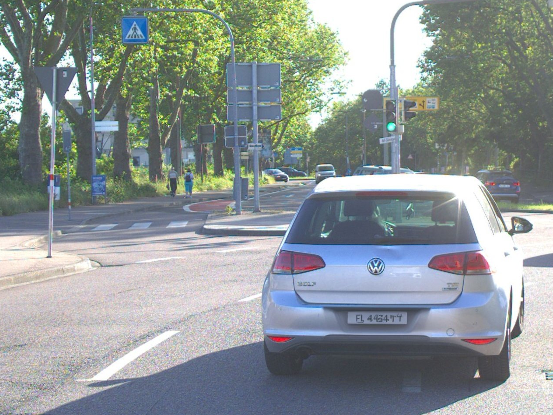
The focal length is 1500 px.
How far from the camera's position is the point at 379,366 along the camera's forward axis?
388 inches

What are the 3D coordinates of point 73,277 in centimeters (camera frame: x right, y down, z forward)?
(-302, 103, 2229)

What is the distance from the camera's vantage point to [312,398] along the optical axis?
9.92 m

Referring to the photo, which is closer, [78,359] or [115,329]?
[78,359]

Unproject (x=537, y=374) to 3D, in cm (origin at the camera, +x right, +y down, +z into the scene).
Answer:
(194, 123, 1113)

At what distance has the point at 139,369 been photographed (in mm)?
11254

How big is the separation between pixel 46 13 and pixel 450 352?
53.4 m

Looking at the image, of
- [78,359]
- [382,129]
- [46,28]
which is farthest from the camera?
[46,28]

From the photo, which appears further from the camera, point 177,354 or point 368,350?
point 177,354

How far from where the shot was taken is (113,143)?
71.0 m

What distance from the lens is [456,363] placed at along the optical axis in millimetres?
9746

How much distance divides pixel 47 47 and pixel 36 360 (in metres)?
48.9

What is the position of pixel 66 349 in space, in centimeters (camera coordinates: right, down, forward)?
(-177, 119, 1269)

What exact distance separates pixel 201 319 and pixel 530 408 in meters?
5.71

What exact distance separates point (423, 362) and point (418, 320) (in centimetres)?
27

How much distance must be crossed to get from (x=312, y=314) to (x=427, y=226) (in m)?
0.98

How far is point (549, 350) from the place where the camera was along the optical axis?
40.9 ft

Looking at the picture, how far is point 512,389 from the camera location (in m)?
10.0

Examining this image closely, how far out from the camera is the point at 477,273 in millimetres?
9801

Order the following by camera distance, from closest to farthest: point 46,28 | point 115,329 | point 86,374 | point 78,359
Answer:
point 86,374 < point 78,359 < point 115,329 < point 46,28

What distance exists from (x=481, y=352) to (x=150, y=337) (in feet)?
14.3

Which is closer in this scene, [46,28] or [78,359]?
[78,359]

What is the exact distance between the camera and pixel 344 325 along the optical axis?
9765 millimetres
